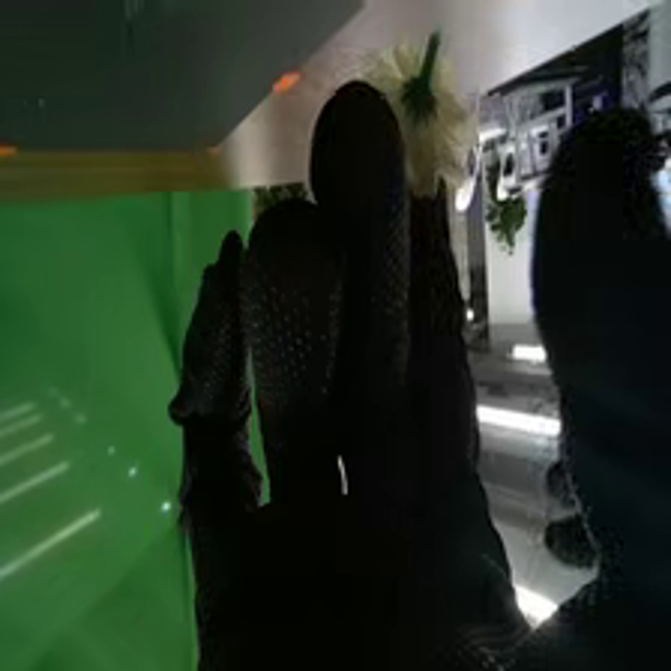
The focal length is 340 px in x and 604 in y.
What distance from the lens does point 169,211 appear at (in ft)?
4.026

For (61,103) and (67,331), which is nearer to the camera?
(61,103)

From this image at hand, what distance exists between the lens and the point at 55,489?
3.166 feet

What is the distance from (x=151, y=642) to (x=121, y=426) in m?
0.438

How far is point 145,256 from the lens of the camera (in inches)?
45.93

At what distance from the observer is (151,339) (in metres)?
1.178

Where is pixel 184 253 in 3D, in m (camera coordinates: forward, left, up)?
(1.239, 0.568, 0.165)

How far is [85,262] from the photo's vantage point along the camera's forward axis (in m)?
1.031

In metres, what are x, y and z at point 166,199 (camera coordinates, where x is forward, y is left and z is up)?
(1.218, 0.624, 0.272)

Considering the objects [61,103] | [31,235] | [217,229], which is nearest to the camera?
[61,103]

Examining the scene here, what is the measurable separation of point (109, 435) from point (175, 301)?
329 millimetres

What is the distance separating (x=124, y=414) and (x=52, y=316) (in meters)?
0.258

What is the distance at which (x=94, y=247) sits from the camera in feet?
3.446

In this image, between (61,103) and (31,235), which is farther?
(31,235)

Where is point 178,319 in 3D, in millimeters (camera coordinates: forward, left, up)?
(1250, 595, 29)

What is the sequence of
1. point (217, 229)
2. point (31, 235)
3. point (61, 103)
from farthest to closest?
point (217, 229)
point (31, 235)
point (61, 103)

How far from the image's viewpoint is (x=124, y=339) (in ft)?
3.645

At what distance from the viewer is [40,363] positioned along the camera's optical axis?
939 millimetres

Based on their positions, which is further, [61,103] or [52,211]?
[52,211]

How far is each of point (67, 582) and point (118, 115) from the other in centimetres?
111.8

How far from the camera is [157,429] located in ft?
3.903

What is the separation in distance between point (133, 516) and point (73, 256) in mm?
503

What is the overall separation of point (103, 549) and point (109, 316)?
41.5cm
